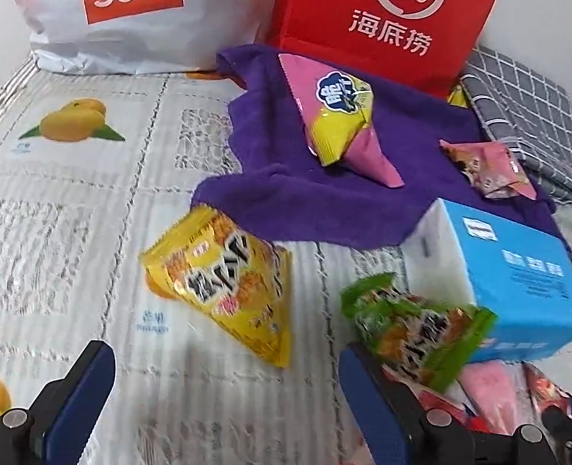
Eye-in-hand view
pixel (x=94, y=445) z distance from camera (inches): 4.8
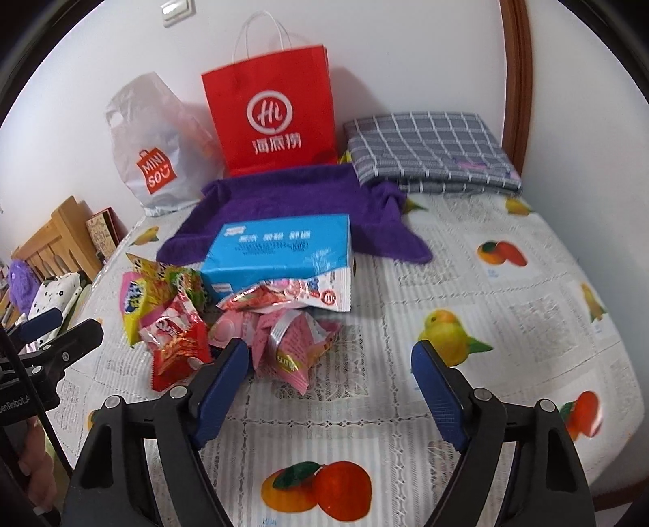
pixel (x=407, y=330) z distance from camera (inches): 8.9
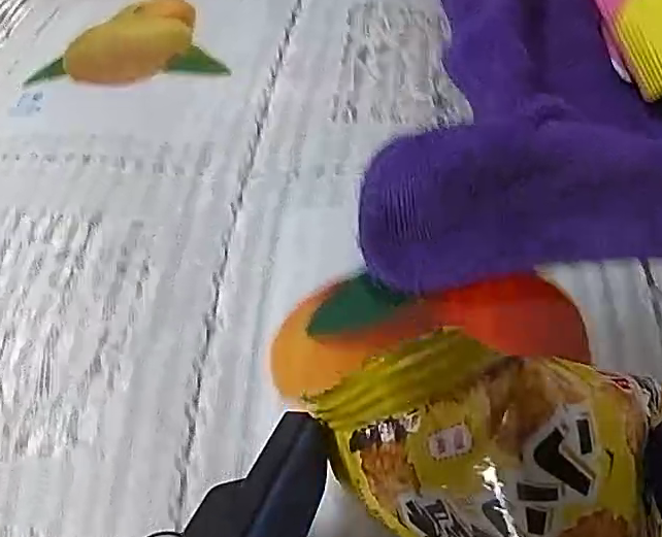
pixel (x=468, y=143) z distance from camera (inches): 6.1
